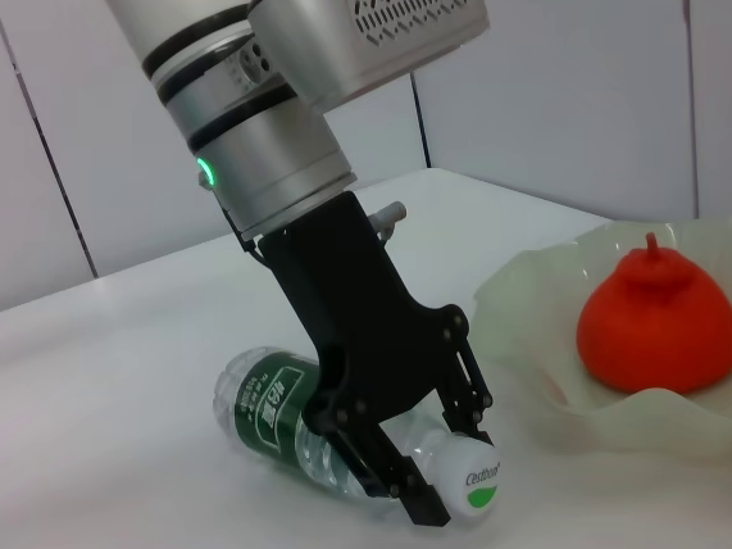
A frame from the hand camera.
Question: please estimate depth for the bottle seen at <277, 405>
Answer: The camera is 40.4 cm from the bottle seen at <277, 405>.

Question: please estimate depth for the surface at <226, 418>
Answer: The camera is 44.4 cm from the surface at <226, 418>.

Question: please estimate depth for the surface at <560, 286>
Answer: The camera is 50.6 cm from the surface at <560, 286>.

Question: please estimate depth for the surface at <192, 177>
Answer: The camera is 88.7 cm from the surface at <192, 177>.

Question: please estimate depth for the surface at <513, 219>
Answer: The camera is 74.2 cm from the surface at <513, 219>.

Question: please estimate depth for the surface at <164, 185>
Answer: The camera is 87.8 cm from the surface at <164, 185>.

